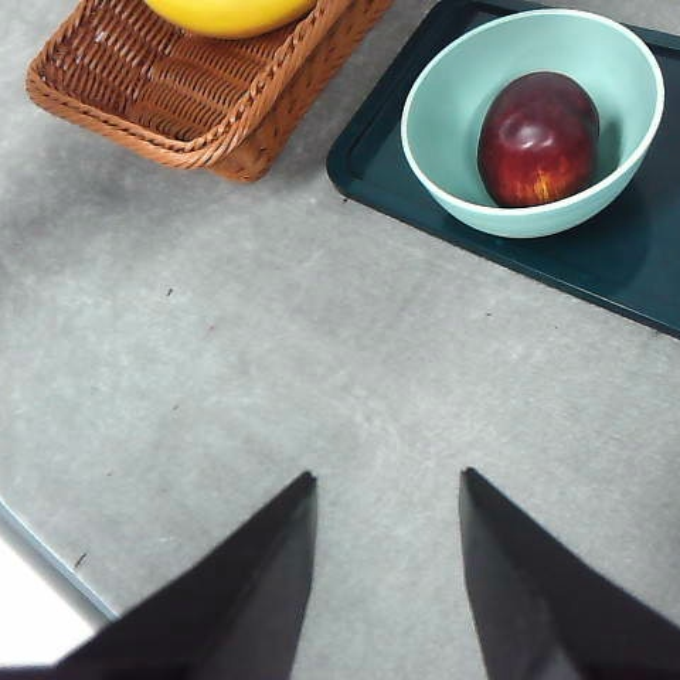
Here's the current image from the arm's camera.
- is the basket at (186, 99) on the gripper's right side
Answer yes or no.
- No
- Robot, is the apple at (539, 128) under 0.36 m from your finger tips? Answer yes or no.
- Yes
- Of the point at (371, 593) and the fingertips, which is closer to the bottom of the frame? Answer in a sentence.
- The point at (371, 593) is closer to the bottom edge than the fingertips.
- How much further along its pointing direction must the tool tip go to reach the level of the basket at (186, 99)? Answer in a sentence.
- For the fingertips to be even with the basket at (186, 99), the arm must advance 37.0 cm.
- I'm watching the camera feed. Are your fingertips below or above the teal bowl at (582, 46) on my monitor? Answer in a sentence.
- In the photo, the fingertips are below the teal bowl at (582, 46).
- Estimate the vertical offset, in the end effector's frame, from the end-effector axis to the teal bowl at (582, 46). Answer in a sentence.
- The TCP, moving up or down in the tool frame to center on the teal bowl at (582, 46), needs to go 9.2 cm up.
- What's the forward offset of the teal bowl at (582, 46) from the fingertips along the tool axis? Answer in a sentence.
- The forward offset of the teal bowl at (582, 46) from the gripper's fingertips along the gripper's pointing direction is 24.4 cm.
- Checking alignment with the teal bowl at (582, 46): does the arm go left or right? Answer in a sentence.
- The lateral correction needed for the teal bowl at (582, 46) is to the right.
